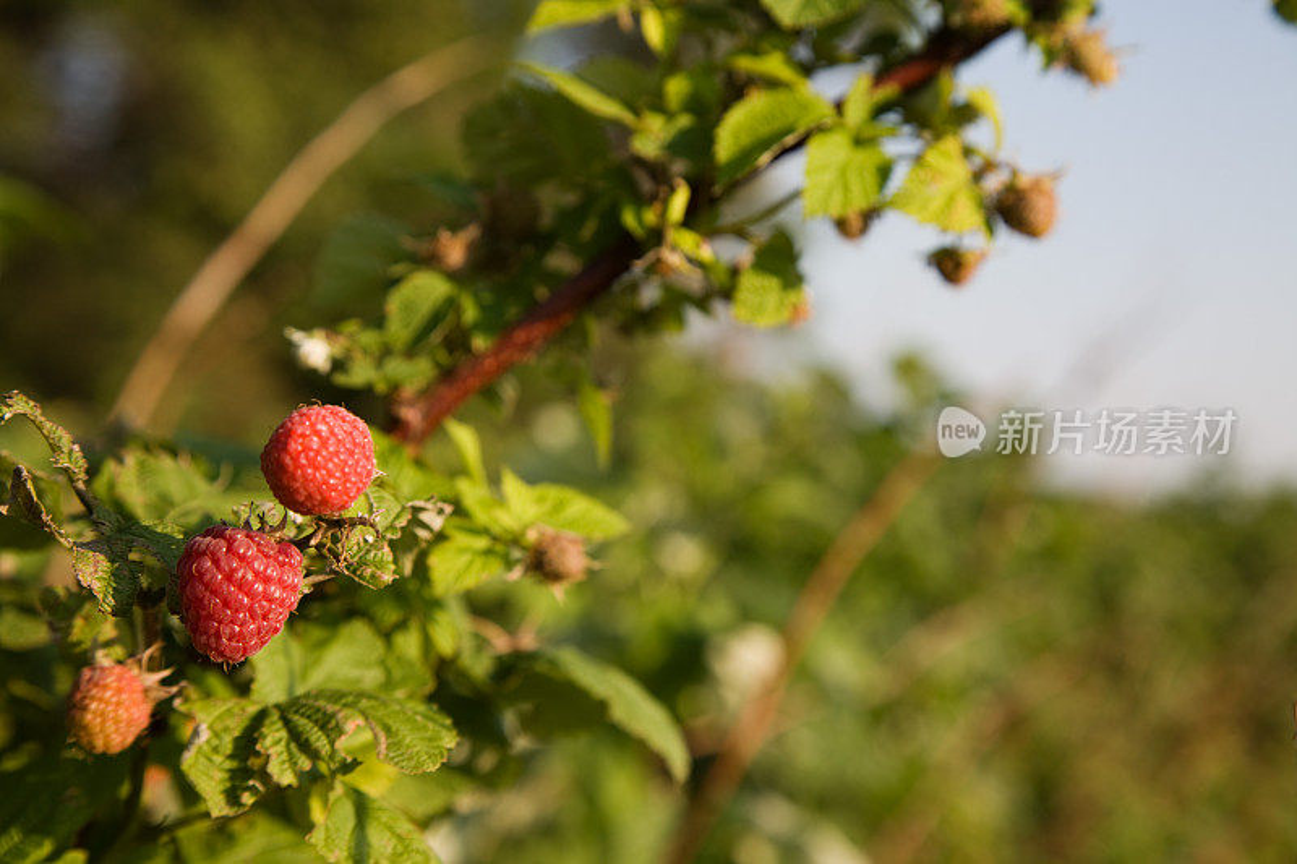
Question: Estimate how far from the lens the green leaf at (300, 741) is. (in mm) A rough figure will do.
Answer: about 211 mm

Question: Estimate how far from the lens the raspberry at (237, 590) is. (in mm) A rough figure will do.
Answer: about 184 mm

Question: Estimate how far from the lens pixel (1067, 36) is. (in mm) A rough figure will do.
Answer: about 270 mm

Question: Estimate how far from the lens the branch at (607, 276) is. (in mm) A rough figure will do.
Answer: about 275 mm

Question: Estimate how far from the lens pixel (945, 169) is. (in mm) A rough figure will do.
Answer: about 261 mm

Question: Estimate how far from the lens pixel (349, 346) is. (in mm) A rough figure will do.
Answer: about 272 mm

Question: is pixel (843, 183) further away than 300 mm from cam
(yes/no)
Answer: no

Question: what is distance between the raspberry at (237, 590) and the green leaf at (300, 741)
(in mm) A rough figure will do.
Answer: about 38 mm

